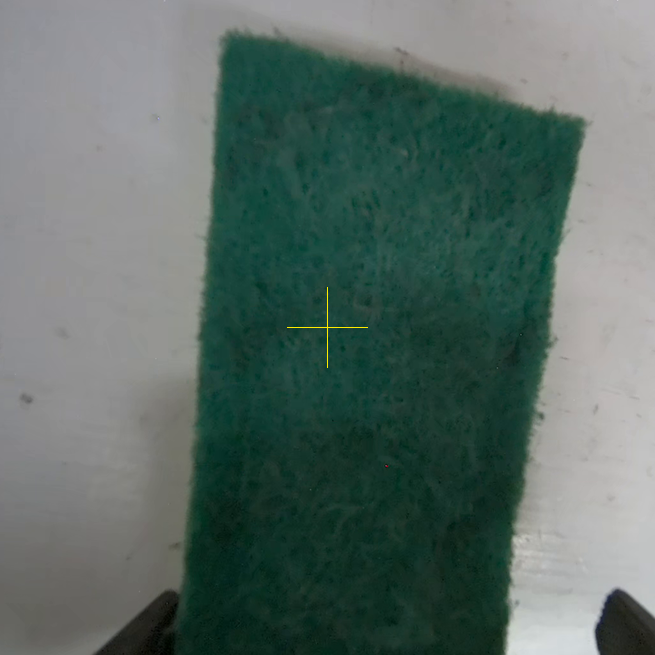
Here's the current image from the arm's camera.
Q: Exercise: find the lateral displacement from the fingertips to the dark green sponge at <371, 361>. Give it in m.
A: Left 0.003 m
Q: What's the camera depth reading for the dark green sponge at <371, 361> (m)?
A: About 0.084 m
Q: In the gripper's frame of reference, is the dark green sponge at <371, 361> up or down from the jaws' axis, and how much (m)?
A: Up 0.051 m
